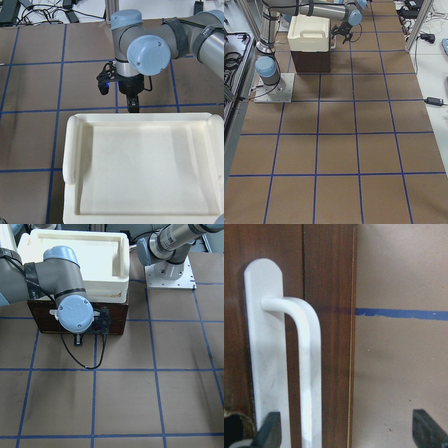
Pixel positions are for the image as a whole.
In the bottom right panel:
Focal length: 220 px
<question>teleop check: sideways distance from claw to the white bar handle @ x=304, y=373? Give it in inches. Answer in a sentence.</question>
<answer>Measured left/right from the fingertips, the white bar handle @ x=304, y=373 sits 1 in to the left.</answer>
